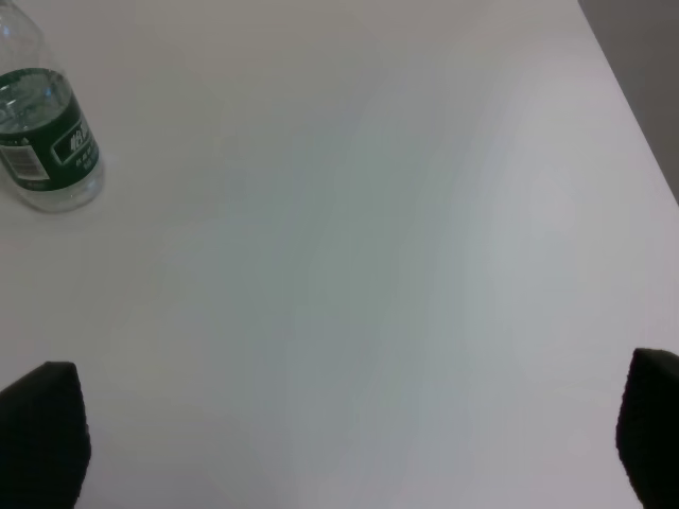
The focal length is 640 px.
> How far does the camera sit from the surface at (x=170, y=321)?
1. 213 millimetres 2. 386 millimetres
2
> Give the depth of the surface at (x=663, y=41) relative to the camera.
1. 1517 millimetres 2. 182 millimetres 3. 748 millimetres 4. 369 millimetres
3
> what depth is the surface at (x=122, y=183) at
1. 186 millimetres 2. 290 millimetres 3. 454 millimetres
3
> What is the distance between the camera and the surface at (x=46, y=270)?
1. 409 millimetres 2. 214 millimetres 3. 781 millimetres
1
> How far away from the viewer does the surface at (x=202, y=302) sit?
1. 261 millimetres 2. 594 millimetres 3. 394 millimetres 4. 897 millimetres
3
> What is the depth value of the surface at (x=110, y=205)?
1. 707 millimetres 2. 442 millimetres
2
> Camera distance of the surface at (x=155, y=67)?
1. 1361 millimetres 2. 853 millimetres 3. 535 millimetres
3
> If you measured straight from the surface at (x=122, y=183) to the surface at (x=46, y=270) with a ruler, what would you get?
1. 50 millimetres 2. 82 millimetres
2
